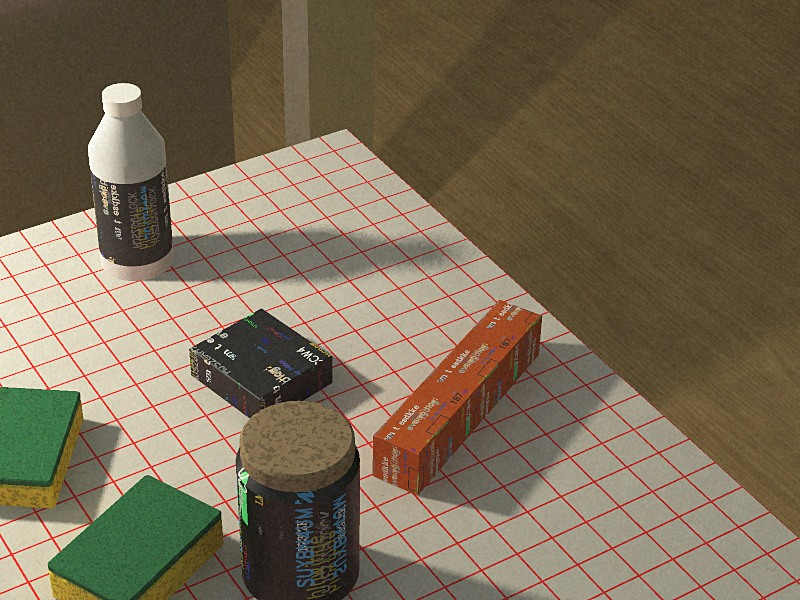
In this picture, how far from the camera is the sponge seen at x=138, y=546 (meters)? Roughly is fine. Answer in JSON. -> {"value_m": 1.1}
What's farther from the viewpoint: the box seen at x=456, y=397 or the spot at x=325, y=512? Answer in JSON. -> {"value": "box seen at x=456, y=397"}
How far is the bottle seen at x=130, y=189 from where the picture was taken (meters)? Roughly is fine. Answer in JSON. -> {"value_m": 1.3}
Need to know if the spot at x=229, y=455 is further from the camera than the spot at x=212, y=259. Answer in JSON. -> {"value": false}
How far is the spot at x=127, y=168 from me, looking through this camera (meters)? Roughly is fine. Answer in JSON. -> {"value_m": 1.3}
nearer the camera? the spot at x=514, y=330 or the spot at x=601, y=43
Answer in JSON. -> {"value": "spot at x=514, y=330"}
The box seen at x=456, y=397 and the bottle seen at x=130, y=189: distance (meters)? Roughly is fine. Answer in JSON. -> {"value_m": 0.3}
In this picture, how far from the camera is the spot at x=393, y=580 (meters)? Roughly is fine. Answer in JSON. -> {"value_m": 1.1}
